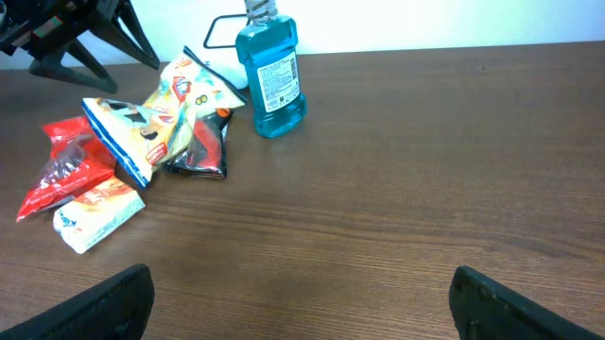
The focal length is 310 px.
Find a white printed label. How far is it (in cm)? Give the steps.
Pixel: (278, 75)
Opposite edges: (276, 61), (285, 105)
Size in the image = √((285 − 276)² + (105 − 61)²) = 45 px
True size ≈ 5.5 cm
Depth = focal length × true size ÷ size in the image = 310 × 5.5 ÷ 45 = 37.9 cm
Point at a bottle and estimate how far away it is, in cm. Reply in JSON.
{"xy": [267, 38], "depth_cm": 33.0}
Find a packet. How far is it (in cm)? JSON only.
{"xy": [146, 131], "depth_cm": 36.0}
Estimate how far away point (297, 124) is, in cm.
42.1
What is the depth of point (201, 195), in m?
0.341
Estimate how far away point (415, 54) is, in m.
0.545
